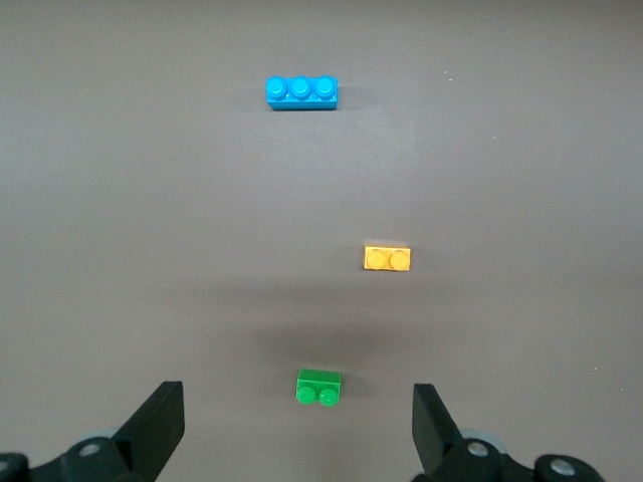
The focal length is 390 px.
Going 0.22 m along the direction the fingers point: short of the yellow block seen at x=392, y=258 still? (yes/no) yes
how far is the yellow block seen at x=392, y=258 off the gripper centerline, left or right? right: 10.2 cm
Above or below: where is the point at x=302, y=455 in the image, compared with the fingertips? below
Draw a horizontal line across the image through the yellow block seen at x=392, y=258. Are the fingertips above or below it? below
